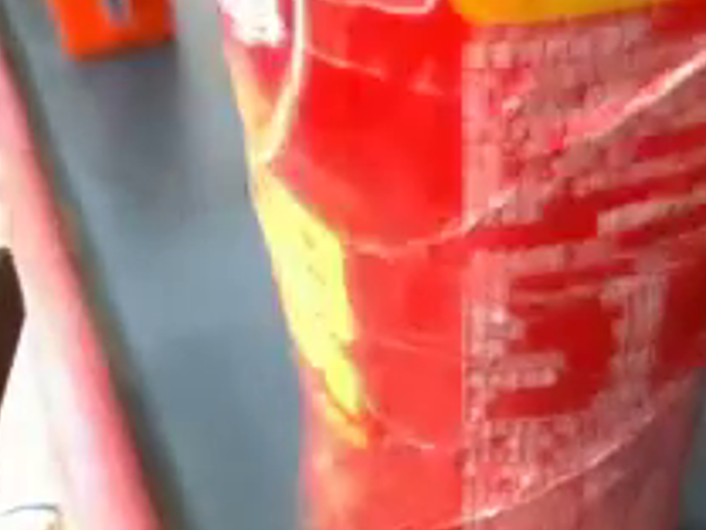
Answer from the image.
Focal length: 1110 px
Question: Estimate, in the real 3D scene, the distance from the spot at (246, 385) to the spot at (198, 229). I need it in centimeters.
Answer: 7.0 cm

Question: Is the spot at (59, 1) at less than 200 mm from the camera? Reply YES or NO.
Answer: NO

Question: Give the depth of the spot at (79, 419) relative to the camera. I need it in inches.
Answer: 11.2 in

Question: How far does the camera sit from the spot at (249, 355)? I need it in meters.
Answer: 0.301 m

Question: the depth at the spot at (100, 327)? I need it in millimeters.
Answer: 306 mm

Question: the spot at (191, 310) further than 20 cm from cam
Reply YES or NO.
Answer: YES

